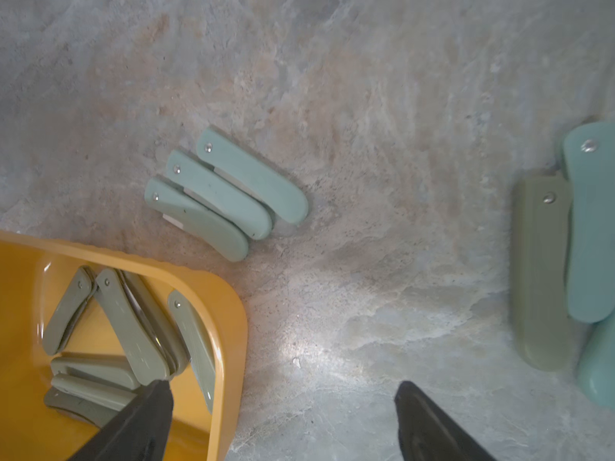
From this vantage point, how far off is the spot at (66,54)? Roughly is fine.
9in.
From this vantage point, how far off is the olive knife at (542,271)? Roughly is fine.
6in.
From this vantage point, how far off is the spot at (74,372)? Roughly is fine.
9in.
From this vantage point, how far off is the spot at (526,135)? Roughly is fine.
6in.
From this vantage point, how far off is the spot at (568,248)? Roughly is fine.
6in.
